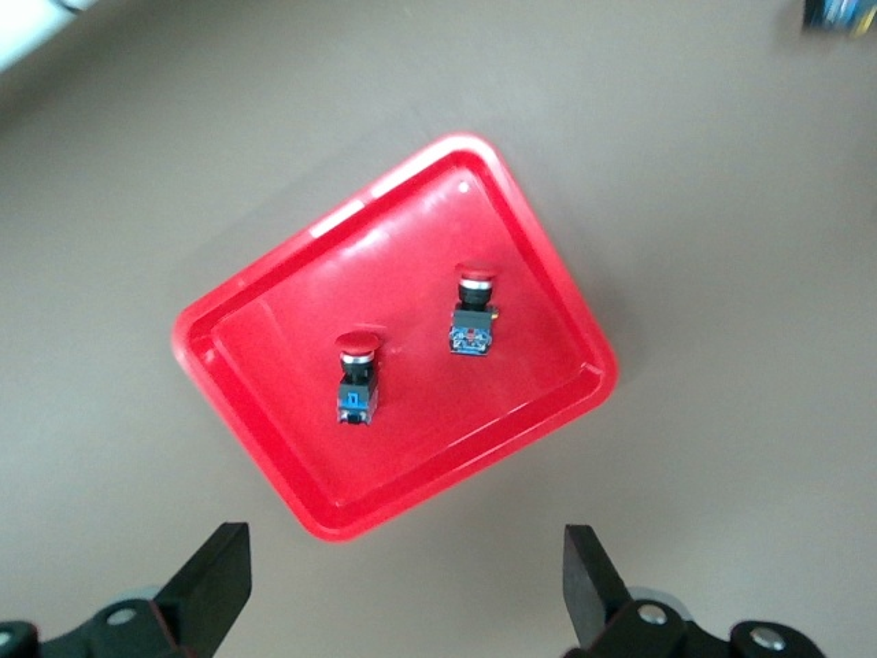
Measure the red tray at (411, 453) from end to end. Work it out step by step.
True size ≈ 33.1 cm
Endpoints: (239, 443), (554, 249)
Size in pixels = √((554 − 239)² + (443 − 249)²) = 370 px
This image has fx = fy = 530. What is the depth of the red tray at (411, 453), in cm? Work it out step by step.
Depth = focal length × true size ÷ size in pixels = 530 × 33.1 ÷ 370 = 47.4 cm
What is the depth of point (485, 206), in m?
0.458
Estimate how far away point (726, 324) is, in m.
0.474
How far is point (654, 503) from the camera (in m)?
0.514
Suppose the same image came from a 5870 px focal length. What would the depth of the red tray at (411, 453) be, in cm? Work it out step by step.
Depth = focal length × true size ÷ size in pixels = 5870 × 33.1 ÷ 370 = 525.1 cm
